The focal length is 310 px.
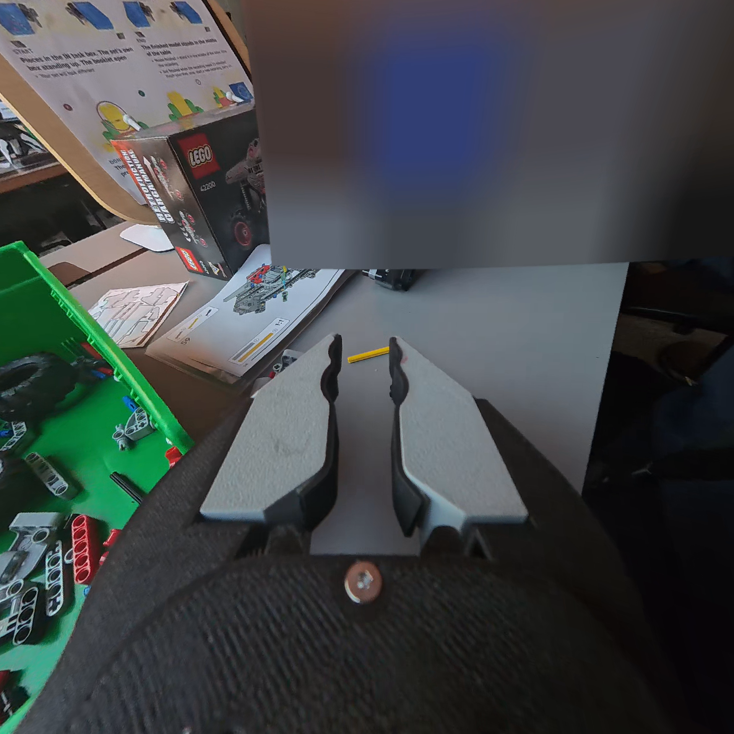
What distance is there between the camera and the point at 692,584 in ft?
0.576

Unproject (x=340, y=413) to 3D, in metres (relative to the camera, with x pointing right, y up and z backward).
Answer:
(-0.019, -0.033, -0.217)

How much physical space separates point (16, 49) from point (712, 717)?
2.328ft

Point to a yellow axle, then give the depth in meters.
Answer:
(368,354), 0.248 meters

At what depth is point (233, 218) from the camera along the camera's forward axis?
0.329 metres

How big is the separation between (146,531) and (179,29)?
2.026 feet

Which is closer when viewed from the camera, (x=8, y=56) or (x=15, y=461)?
(x=15, y=461)

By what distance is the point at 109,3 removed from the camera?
1.151 ft

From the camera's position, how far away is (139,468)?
7.96 inches

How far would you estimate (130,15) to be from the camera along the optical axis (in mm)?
364

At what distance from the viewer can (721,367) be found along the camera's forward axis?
8.32 inches

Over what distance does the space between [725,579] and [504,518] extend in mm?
200

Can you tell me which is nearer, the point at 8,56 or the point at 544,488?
the point at 544,488

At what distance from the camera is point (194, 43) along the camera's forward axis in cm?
41.5

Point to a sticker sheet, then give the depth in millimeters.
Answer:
(137, 312), 340 millimeters

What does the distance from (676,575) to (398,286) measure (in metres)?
0.280

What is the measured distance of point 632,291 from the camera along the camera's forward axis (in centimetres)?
38.5

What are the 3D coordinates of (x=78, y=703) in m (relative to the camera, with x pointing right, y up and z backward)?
(-0.038, -0.044, -0.040)

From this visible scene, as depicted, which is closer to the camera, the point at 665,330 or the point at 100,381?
the point at 100,381

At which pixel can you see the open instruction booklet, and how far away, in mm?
(254,317), 299 mm
